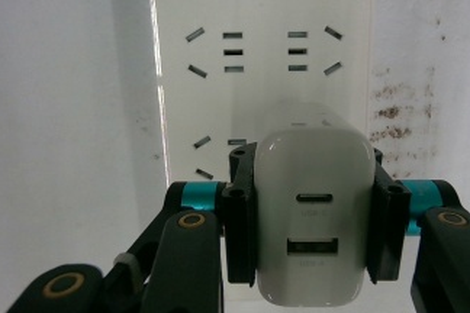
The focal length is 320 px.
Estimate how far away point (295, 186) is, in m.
0.080
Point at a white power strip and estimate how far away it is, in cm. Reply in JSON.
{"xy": [263, 71], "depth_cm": 12.5}
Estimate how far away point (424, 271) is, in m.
0.070
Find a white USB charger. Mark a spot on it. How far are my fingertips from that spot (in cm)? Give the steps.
Where the fingertips would meet: pixel (294, 168), depth ~ 11.2 cm
White USB charger: pixel (311, 216), depth ~ 8.2 cm
Forward = object depth - fingertip depth = 8.2 - 11.2 = -3.0 cm
Right of the fingertips ~ 0.2 cm
Down from the fingertips ~ 1.1 cm
Distance = sqrt(forward**2 + right**2 + down**2) = sqrt((-3.0)**2 + 0.2**2 + 1.1**2) = 3.2 cm
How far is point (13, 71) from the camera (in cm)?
14.5
